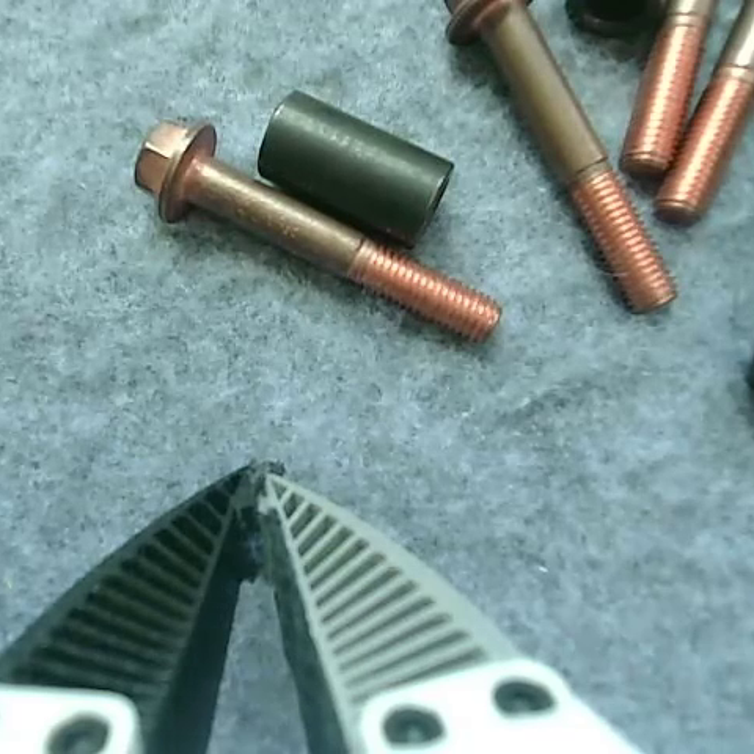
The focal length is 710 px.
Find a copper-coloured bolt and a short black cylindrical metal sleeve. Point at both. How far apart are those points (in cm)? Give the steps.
Copper-coloured bolt: at (723, 113), depth ≈ 13.4 cm
Short black cylindrical metal sleeve: at (338, 164), depth ≈ 13.2 cm
Gap in the image plane ≈ 7.4 cm
Depth gap = 13.4 − 13.2 = 0.2 cm
Total distance = √(gap in the image plane² + depth gap²) = √(7.4² + 0.2²) = 7.4 cm
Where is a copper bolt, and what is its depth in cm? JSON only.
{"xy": [666, 82], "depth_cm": 13.6}
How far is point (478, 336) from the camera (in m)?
0.14
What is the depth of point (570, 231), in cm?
14.1
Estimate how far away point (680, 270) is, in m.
0.14
